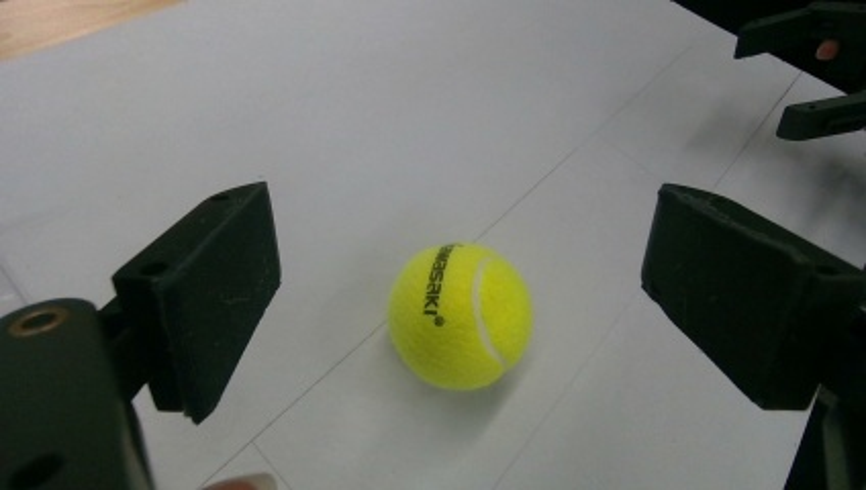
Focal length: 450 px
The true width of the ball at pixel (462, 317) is 0.06 m.
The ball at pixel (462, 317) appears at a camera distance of 0.18 m.
